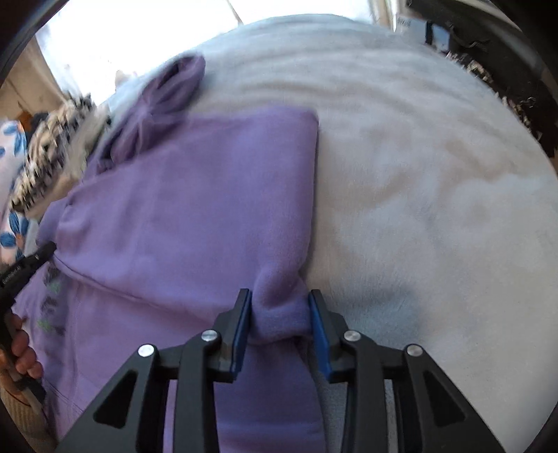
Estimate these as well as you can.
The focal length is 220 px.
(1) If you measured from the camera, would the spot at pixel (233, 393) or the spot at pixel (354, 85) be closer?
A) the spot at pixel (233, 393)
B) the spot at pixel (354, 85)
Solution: A) the spot at pixel (233, 393)
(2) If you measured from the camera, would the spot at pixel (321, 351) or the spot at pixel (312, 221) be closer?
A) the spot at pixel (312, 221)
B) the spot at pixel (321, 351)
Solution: B) the spot at pixel (321, 351)
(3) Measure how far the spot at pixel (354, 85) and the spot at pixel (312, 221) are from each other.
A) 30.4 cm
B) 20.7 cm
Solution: B) 20.7 cm
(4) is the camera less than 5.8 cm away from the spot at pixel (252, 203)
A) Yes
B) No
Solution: B) No
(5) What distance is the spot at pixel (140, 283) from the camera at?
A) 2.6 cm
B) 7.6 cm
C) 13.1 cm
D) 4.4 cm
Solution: C) 13.1 cm
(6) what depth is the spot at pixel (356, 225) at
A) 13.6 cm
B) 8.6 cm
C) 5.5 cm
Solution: A) 13.6 cm
